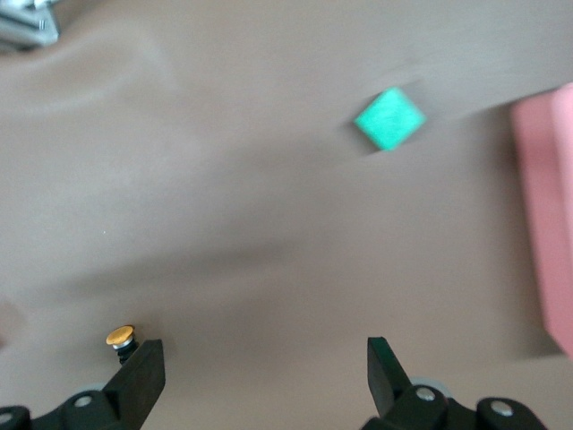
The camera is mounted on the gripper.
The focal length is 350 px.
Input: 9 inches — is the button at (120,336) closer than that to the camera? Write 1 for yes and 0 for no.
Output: 0
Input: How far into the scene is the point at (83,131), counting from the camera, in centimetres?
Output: 47.0 centimetres, roughly.
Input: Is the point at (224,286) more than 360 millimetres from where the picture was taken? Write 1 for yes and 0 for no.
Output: 1
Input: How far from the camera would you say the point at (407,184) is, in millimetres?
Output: 425 millimetres, roughly.
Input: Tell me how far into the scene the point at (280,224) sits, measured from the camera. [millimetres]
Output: Roughly 463 millimetres.
